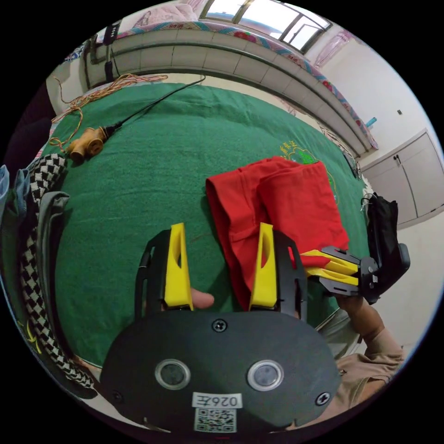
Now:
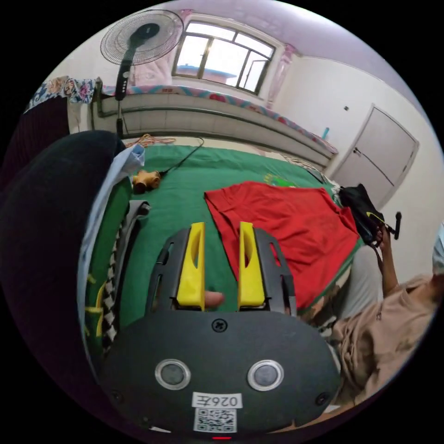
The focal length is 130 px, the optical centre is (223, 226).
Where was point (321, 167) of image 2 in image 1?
[355, 155]
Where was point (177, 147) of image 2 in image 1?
[160, 85]
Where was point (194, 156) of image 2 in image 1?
[177, 97]
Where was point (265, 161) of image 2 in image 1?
[293, 123]
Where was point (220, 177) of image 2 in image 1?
[203, 133]
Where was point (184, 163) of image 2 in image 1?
[155, 108]
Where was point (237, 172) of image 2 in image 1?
[239, 127]
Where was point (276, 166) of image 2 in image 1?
[306, 134]
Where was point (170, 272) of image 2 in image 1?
on the gripper
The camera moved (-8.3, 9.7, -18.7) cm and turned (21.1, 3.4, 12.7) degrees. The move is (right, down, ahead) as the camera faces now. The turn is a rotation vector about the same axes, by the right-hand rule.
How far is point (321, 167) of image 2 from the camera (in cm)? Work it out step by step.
Match in image 1: (355, 155)
Lens distortion: too large to triangulate
Estimated depth ≈ 202.7 cm
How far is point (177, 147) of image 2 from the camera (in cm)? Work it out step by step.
Match in image 1: (160, 85)
Lens distortion: too large to triangulate
Estimated depth ≈ 54.3 cm
